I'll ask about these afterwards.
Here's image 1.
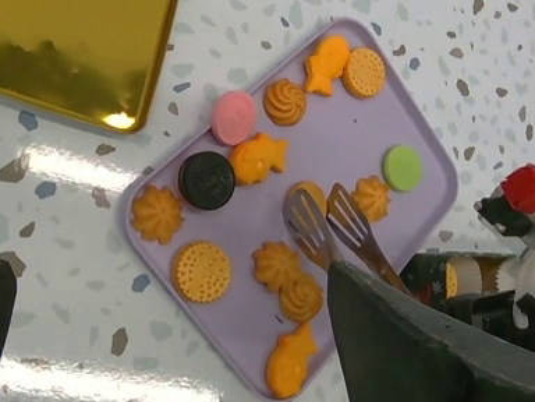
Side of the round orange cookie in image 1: right.
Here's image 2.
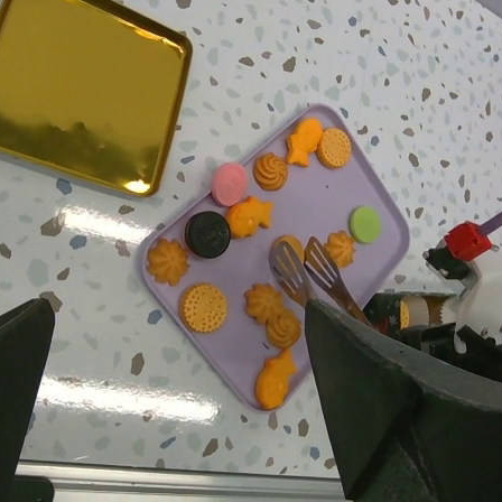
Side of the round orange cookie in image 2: right.
